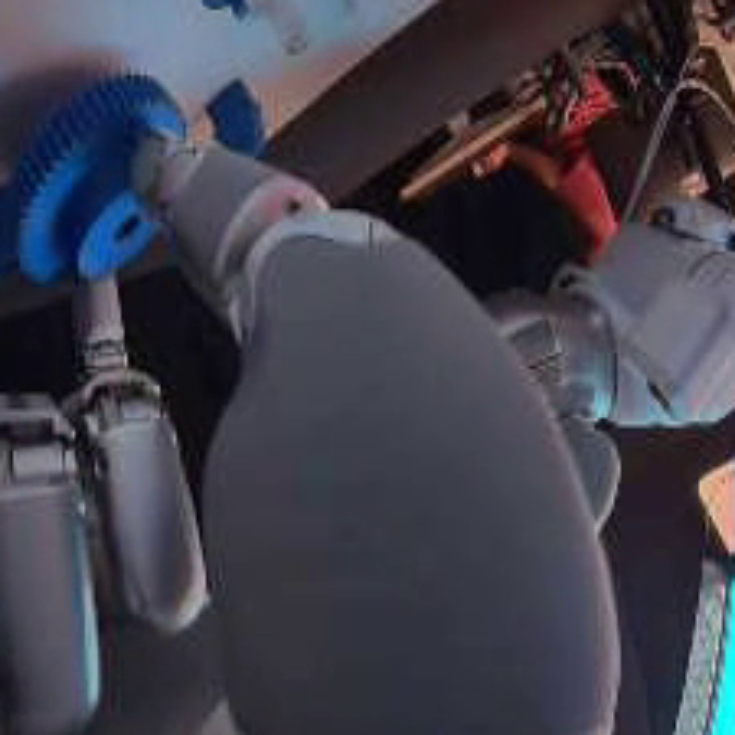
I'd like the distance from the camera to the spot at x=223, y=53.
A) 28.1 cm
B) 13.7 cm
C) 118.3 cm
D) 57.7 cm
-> B)
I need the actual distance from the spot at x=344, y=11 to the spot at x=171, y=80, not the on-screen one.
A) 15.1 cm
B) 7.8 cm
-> B)
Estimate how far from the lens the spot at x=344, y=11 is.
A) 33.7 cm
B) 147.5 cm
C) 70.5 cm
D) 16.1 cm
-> D)
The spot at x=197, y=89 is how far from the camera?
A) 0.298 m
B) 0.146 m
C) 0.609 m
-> B)
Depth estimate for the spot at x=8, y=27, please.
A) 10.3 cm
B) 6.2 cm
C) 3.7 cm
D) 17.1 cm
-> B)
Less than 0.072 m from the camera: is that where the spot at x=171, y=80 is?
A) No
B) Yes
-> A)
